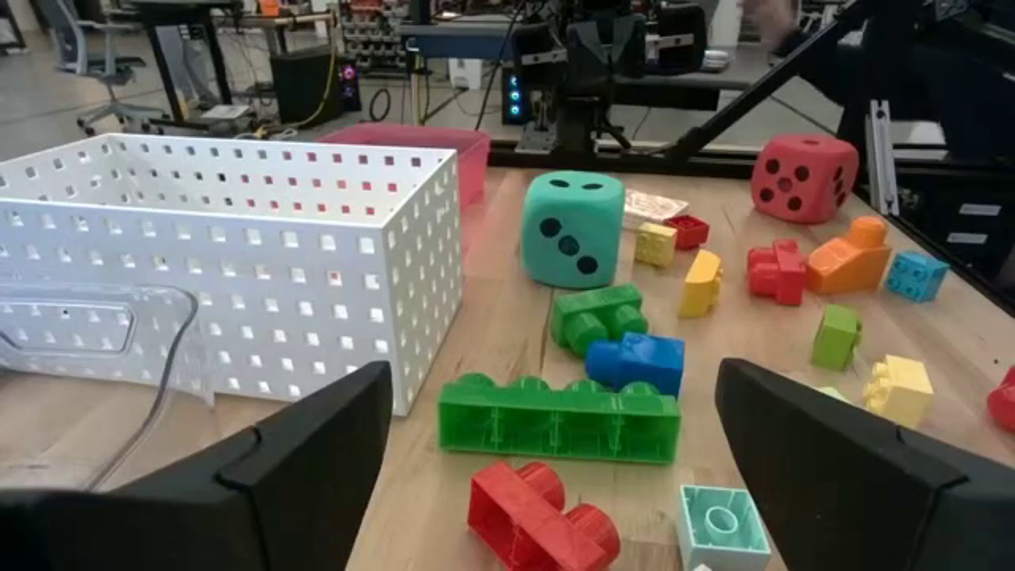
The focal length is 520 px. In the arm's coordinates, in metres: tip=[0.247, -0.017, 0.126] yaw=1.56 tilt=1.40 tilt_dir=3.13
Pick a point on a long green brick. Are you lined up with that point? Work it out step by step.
Long green brick: pixel (587, 422)
Where the gripper would land, going straight down: below the picture
Gap right in the picture ≈ 0.029 m
Gap up in the picture ≈ 0.116 m
Picture right, in the arm's axes = (cos(yaw), sin(yaw)) = (cos(1.56), sin(1.56)) = (0.011, 1.000)
Picture up, in the arm's axes = (-sin(yaw), cos(yaw)) = (-1.000, 0.011)
Move = gap right × picture right + gap up × picture up = 0.029 × (0.011, 1.000) + 0.116 × (-1.000, 0.011) = (-0.116, 0.030) m
New position = tip + move = (0.247, -0.017) + (-0.116, 0.030) = (0.131, 0.013) m
Distance to move = √((-0.116)² + 0.030²) = 0.120 m
Lined up (within 0.02 m)? 0.120 ≥ 0.02, so no
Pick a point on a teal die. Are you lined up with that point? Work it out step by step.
Teal die: pixel (573, 213)
Where the gripper would land, going straight down: below the picture
Gap right in the picture ≈ 0.036 m
Gap up in the picture ≈ 0.295 m
Picture right, in the arm's axes = (cos(yaw), sin(yaw)) = (cos(1.56), sin(1.56)) = (0.011, 1.000)
Picture up, in the arm's axes = (-sin(yaw), cos(yaw)) = (-1.000, 0.011)
Move = gap right × picture right + gap up × picture up = 0.036 × (0.011, 1.000) + 0.295 × (-1.000, 0.011) = (-0.295, 0.039) m
New position = tip + move = (0.247, -0.017) + (-0.295, 0.039) = (-0.048, 0.022) m
Distance to move = √((-0.295)² + 0.039²) = 0.298 m
Lined up (within 0.02 m)? 0.298 ≥ 0.02, so no
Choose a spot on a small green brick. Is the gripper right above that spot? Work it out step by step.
Small green brick: pixel (841, 327)
Where the gripper would land, going straight down: below the picture
Gap right in the picture ≈ 0.205 m
Gap up in the picture ≈ 0.194 m
Picture right, in the arm's axes = (cos(yaw), sin(yaw)) = (cos(1.56), sin(1.56)) = (0.011, 1.000)
Picture up, in the arm's axes = (-sin(yaw), cos(yaw)) = (-1.000, 0.011)
Move = gap right × picture right + gap up × picture up = 0.205 × (0.011, 1.000) + 0.194 × (-1.000, 0.011) = (-0.192, 0.207) m
New position = tip + move = (0.247, -0.017) + (-0.192, 0.207) = (0.055, 0.190) m
Distance to move = √((-0.192)² + 0.207²) = 0.282 m
Lined up (within 0.02 m)? 0.282 ≥ 0.02, so no
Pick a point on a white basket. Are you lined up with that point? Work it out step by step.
White basket: pixel (302, 230)
Where the gripper would land, going straight down: below the picture
Gap right in the picture ≈ -0.112 m
Gap up in the picture ≈ 0.140 m
Picture right, in the arm's axes = (cos(yaw), sin(yaw)) = (cos(1.56), sin(1.56)) = (0.011, 1.000)
Picture up, in the arm's axes = (-sin(yaw), cos(yaw)) = (-1.000, 0.011)
Move = gap right × picture right + gap up × picture up = -0.112 × (0.011, 1.000) + 0.140 × (-1.000, 0.011) = (-0.141, -0.110) m
New position = tip + move = (0.247, -0.017) + (-0.141, -0.110) = (0.106, -0.127) m
Distance to move = √((-0.141)² + (-0.110)²) = 0.179 m
Lined up (within 0.02 m)? 0.179 ≥ 0.02, so no
